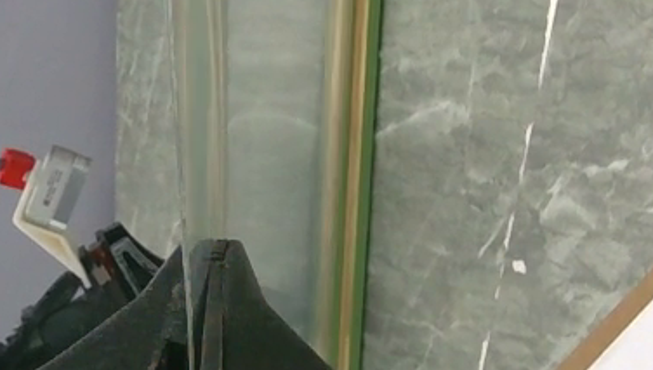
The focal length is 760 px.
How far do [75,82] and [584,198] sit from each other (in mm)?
569

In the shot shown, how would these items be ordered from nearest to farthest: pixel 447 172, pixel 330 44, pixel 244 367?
pixel 244 367
pixel 447 172
pixel 330 44

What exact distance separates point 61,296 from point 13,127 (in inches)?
14.91

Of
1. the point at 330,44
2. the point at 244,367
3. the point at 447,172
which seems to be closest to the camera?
the point at 244,367

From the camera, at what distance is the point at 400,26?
37.4 cm

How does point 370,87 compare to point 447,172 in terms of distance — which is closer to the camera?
point 447,172

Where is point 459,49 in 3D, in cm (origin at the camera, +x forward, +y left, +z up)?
(34.3, -5.8, 6.1)

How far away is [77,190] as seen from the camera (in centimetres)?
38.7

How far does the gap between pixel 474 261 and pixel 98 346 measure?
28.1 centimetres

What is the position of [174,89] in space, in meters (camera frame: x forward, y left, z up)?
(0.590, 0.122, 0.076)

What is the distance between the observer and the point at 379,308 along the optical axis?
0.42 meters

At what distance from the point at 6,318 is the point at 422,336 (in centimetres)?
56.6

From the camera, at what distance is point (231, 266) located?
0.12 metres

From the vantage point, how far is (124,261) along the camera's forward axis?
0.39 metres

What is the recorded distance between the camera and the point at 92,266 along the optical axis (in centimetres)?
39.1

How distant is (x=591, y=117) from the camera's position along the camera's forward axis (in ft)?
0.96

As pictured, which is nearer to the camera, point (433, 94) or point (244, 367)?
point (244, 367)

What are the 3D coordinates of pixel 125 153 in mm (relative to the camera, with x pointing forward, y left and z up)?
(736, 202, 31)

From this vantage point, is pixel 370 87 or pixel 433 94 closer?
pixel 433 94

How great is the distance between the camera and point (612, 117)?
285 millimetres

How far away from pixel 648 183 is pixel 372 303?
0.594 feet

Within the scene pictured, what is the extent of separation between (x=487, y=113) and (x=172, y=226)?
1.274ft

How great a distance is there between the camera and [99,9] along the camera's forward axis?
72.1 cm
